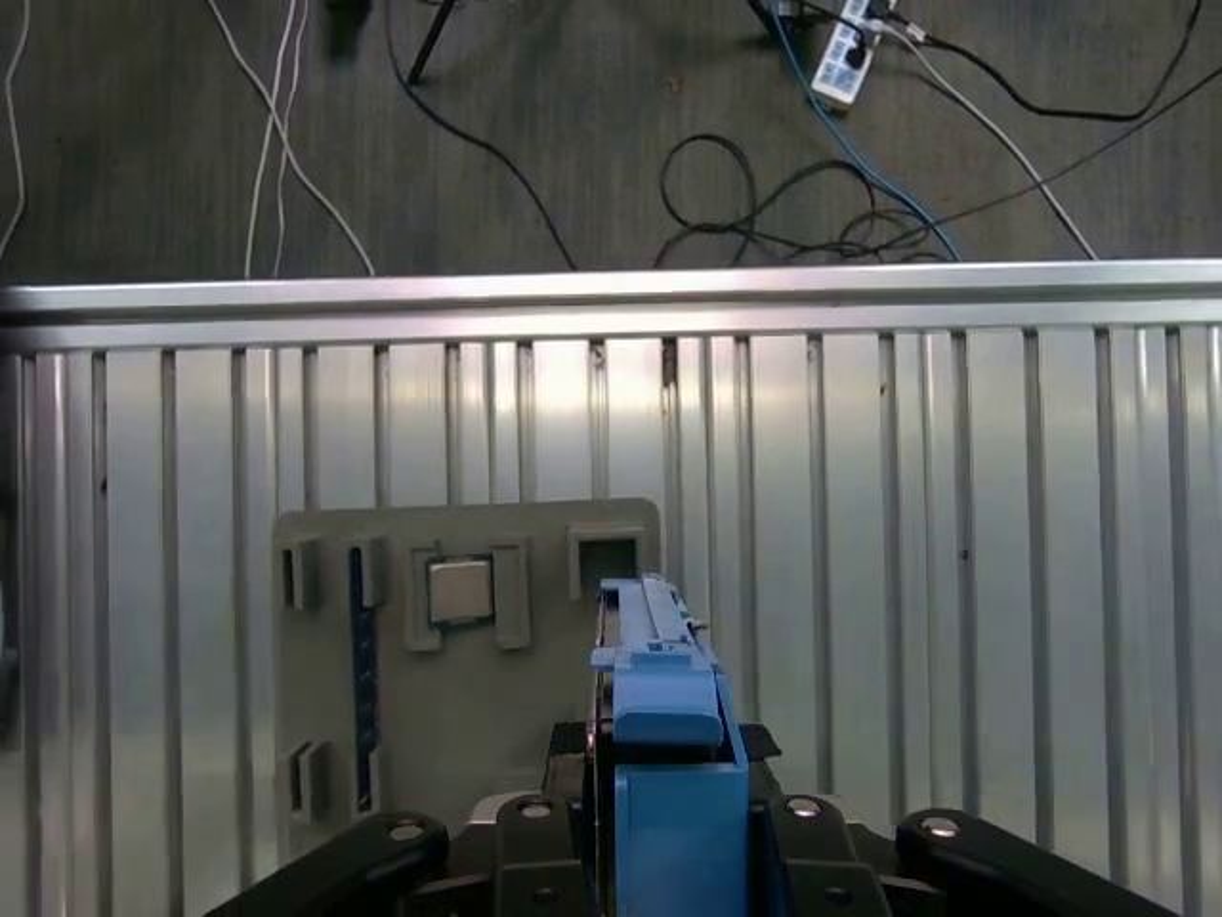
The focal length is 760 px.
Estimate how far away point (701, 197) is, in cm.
126.5
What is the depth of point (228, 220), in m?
1.281
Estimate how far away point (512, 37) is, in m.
1.275
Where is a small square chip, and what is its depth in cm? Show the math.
Location: (459, 595)
Edges: (460, 558), (460, 623)
Span in pixels = 623 − 558 = 65 px
Actual span ≈ 3.4 cm
Distance = focal length × actual span / span in pixels = 760 × 3.4 / 65 = 39.8 cm
